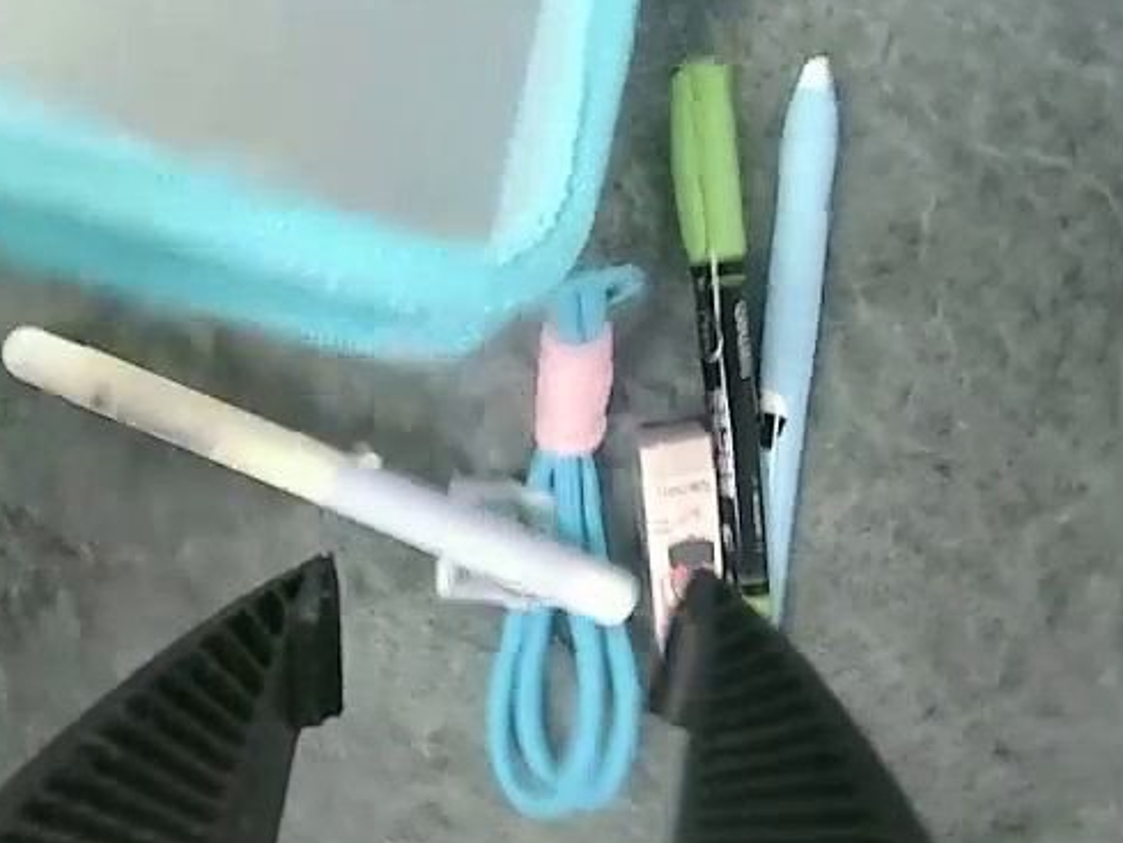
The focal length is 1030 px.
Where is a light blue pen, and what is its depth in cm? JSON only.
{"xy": [798, 318], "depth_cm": 22.2}
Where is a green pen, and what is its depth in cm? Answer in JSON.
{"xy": [713, 269], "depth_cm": 21.7}
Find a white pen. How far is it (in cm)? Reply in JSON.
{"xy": [297, 467], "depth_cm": 22.8}
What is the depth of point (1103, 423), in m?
0.234
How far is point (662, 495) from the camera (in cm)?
22.3
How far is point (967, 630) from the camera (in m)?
0.246
